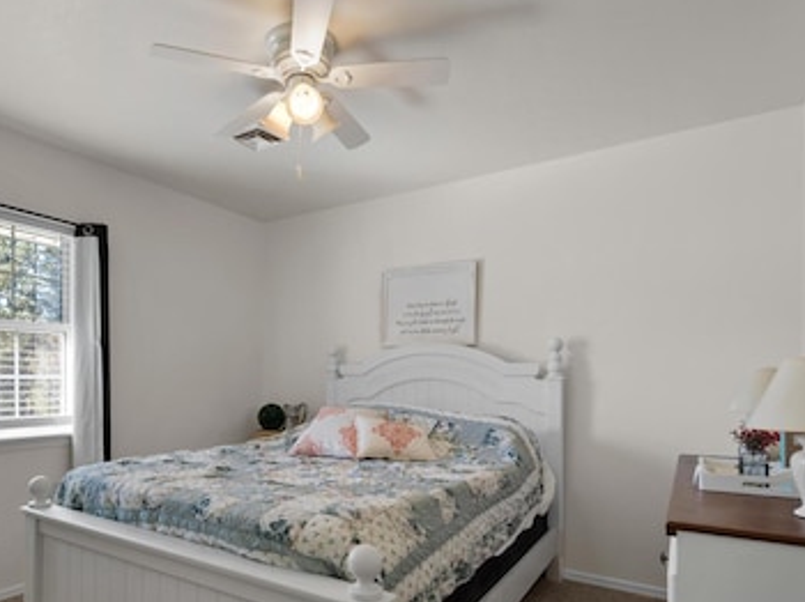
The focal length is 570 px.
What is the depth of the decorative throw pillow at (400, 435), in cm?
284.6
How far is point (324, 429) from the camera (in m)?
2.956
